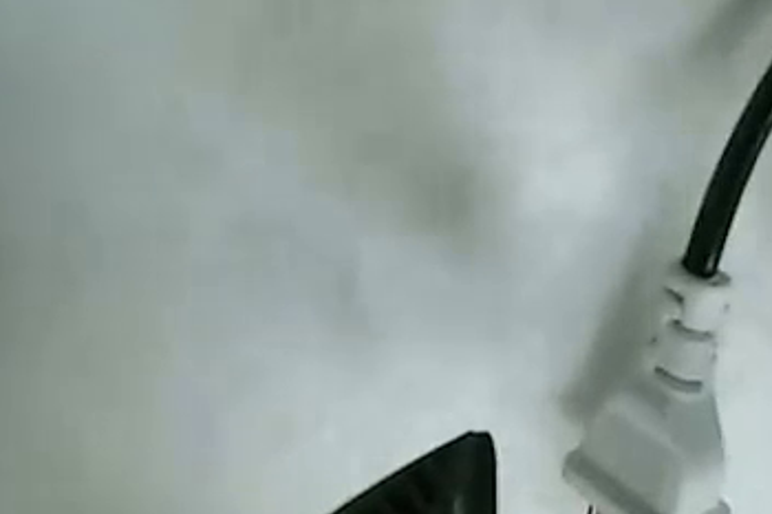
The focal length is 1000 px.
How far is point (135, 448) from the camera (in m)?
0.16
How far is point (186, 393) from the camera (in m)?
0.15
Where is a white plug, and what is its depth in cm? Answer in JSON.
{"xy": [645, 464], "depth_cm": 13.8}
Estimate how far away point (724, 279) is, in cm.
12.8
